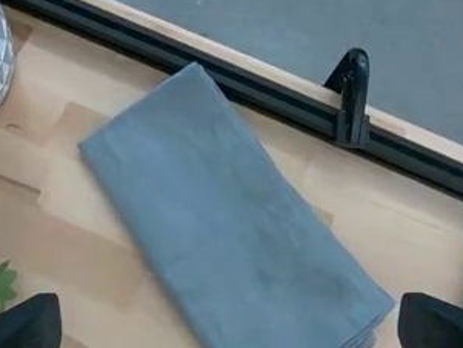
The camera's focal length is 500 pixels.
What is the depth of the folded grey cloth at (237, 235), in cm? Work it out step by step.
Actual span ≈ 12.0 cm
Opposite edges: (164, 289), (296, 192)
Span in pixels = √((296 - 164)² + (289 - 192)²) = 164 px
Depth = focal length × actual span / span in pixels = 500 × 12.0 / 164 = 36.6 cm
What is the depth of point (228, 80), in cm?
38.9
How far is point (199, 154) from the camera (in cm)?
37.5
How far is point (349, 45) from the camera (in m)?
1.376
